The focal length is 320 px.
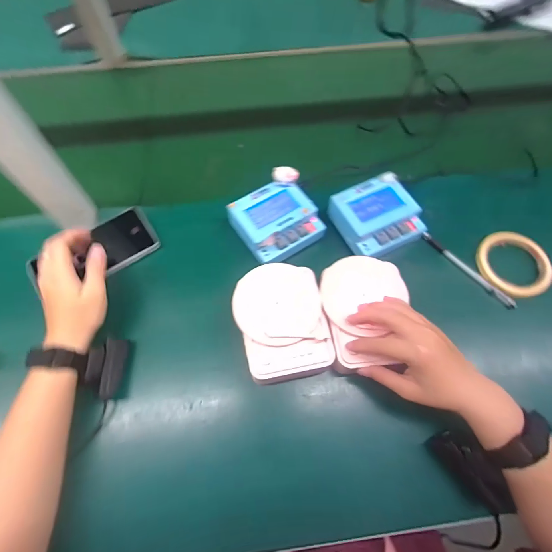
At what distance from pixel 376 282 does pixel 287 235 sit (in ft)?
0.433

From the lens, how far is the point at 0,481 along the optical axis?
0.281 meters

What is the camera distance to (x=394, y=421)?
39.3 centimetres

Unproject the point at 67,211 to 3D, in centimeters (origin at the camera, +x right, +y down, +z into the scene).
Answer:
(-27.0, -8.3, 40.9)

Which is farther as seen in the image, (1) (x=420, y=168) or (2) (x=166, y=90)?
(2) (x=166, y=90)

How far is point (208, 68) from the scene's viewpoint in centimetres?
79.0

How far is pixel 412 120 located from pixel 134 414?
0.669 meters

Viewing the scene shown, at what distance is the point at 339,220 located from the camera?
0.446m

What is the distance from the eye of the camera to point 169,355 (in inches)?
19.70

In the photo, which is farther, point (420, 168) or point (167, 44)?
point (167, 44)

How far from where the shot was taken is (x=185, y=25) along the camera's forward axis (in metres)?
0.777

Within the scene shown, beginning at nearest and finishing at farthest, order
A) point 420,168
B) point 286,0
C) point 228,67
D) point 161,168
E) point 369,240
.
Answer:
point 369,240 < point 420,168 < point 161,168 < point 286,0 < point 228,67

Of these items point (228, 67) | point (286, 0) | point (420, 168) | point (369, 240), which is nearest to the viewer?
point (369, 240)

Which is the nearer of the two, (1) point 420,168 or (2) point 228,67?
(1) point 420,168

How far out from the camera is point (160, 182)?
2.054 feet

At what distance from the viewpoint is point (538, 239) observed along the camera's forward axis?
0.537m

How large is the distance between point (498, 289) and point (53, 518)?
0.569 metres

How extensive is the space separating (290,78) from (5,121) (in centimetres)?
63.5

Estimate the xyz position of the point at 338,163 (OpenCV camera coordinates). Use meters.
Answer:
(0.107, -0.194, 0.545)

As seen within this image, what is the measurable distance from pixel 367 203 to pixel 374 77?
41.0 centimetres

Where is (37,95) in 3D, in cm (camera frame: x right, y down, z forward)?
(-53.0, -40.1, 70.1)

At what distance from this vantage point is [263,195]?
44.5 centimetres

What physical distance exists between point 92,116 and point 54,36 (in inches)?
6.58
